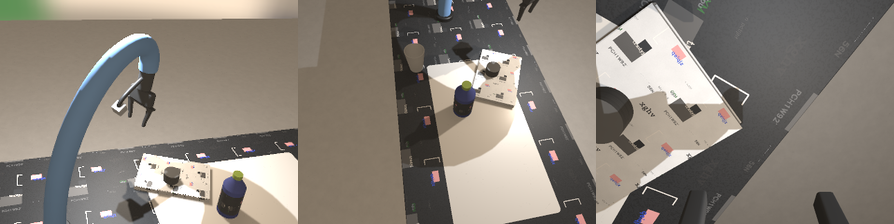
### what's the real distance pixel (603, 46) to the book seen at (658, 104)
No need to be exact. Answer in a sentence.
A string stretched from pixel (603, 46) to the book seen at (658, 104) would measure 81 mm.

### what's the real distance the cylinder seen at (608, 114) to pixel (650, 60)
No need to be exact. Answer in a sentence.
A string stretched from the cylinder seen at (608, 114) to pixel (650, 60) would measure 70 mm.

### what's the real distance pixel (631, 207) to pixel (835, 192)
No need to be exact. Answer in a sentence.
A string stretched from pixel (631, 207) to pixel (835, 192) would measure 1448 mm.

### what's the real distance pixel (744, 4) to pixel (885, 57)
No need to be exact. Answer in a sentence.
A string stretched from pixel (744, 4) to pixel (885, 57) would measure 1151 mm.

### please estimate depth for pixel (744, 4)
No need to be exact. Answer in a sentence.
Along the camera's viewing axis, pixel (744, 4) is 253 mm out.

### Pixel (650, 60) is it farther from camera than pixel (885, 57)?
no

